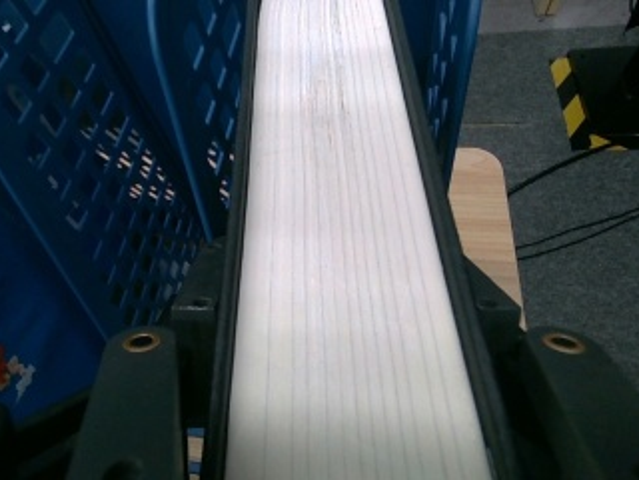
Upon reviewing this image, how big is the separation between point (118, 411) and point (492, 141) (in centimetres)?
123.1

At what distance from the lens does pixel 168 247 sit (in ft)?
0.994

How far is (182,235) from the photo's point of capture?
0.319 metres

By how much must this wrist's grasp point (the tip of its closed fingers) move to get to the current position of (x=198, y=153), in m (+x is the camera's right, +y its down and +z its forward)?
(-0.042, -0.038, 0.033)

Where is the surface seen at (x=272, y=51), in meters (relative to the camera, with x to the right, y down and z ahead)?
(-0.012, -0.047, 0.107)

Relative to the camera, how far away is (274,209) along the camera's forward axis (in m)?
0.083

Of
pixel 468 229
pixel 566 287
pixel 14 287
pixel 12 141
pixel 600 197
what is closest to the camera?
pixel 12 141

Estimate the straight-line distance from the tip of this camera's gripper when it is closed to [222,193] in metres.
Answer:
0.073

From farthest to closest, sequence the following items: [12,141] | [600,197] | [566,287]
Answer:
1. [600,197]
2. [566,287]
3. [12,141]

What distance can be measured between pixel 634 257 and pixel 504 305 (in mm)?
1100

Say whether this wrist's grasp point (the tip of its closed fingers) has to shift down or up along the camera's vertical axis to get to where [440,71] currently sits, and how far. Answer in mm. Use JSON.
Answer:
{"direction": "up", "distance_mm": 69}

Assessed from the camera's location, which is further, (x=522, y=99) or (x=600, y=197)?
(x=522, y=99)

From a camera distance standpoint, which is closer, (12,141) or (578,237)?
(12,141)

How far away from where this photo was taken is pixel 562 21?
52.88 inches

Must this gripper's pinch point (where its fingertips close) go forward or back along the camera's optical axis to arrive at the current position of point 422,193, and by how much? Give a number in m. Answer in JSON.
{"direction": "back", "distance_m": 0.028}

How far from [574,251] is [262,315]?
108.1 cm

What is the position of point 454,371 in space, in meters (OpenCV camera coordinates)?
(0.020, 0.020, 0.068)

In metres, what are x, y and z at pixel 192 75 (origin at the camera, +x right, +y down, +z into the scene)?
(-0.041, -0.053, 0.137)

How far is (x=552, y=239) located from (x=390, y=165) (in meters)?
1.052

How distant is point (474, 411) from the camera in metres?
0.065

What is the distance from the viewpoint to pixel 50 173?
0.186 metres

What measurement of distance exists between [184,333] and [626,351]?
3.410 feet

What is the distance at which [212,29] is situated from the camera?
0.151 meters

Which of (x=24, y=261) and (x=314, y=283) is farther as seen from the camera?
(x=24, y=261)

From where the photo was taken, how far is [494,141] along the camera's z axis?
3.796ft

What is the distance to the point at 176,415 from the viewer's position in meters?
0.055

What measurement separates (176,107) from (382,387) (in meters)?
0.102
